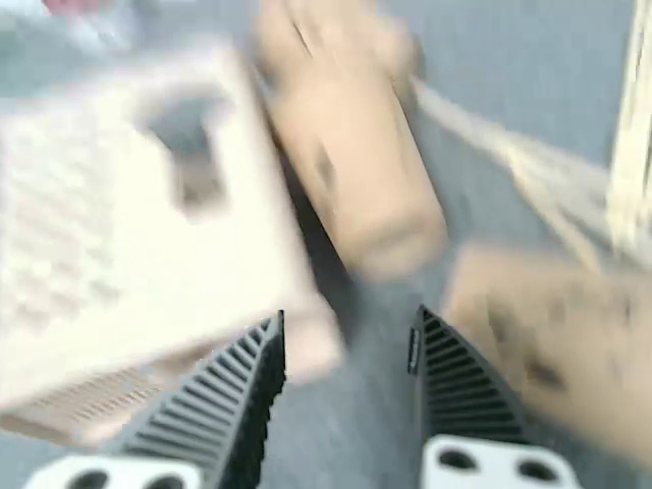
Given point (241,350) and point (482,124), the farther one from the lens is point (482,124).
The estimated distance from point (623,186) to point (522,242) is 60 mm.
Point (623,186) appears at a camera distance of 231 mm.
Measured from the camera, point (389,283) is 240 mm away.
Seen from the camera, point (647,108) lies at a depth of 255 mm.
